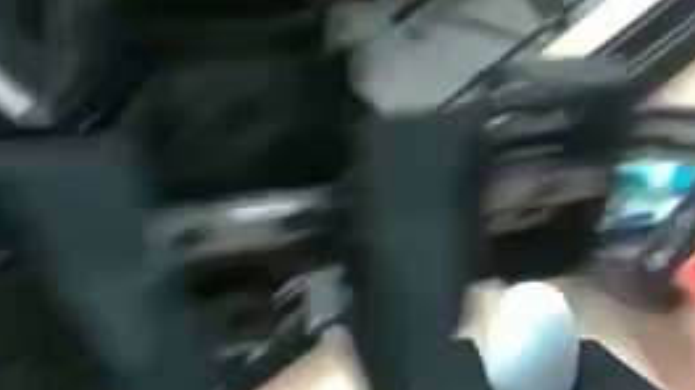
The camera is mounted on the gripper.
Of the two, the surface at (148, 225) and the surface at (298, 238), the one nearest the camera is the surface at (148, 225).
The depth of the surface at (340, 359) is 62.8 cm.
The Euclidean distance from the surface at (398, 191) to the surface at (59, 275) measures 5.9 cm.
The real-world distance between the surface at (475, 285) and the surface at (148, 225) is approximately 5.7 cm.
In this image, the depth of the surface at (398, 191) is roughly 15.6 cm.
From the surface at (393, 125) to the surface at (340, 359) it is 48.6 cm.
